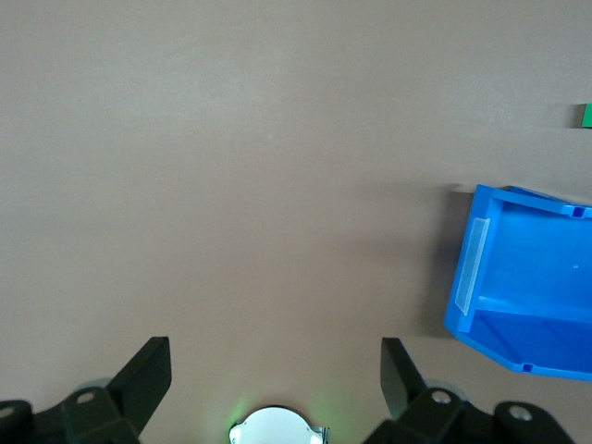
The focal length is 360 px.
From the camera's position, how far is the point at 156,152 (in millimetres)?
576

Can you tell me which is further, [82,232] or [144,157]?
[82,232]

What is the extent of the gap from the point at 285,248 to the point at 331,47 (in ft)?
1.037

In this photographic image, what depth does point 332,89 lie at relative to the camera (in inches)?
21.04

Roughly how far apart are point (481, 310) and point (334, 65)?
45.5 centimetres

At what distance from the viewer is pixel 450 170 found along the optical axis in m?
0.552

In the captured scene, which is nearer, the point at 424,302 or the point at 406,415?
the point at 406,415

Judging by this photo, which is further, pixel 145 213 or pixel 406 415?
pixel 145 213

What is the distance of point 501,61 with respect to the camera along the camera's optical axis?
0.509 meters

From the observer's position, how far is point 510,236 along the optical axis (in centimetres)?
56.1

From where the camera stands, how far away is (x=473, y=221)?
0.531m

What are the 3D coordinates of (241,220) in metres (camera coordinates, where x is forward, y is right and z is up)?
(0.594, -0.094, 0.009)

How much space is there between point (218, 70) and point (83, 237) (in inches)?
14.51

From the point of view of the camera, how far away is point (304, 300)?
621 mm

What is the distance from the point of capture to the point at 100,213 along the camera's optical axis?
608mm

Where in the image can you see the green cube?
[587, 116]

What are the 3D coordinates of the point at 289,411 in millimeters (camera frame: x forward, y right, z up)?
(667, -16, -346)

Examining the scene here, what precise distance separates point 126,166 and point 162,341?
20.40 inches
